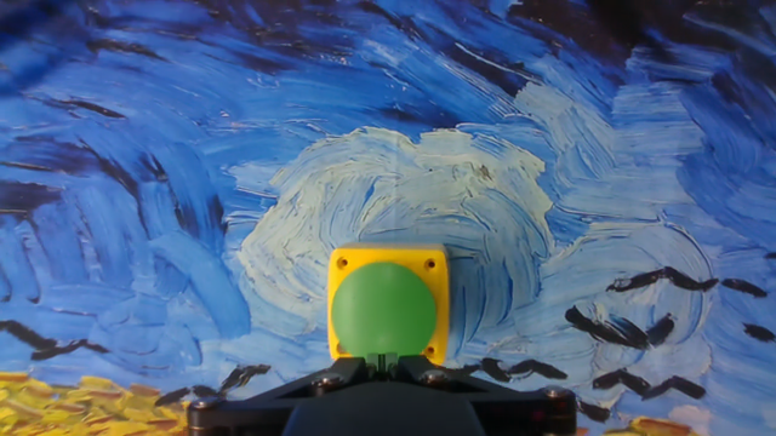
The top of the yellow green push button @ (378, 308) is 0.09 m above the table.
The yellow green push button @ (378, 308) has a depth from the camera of 0.30 m.
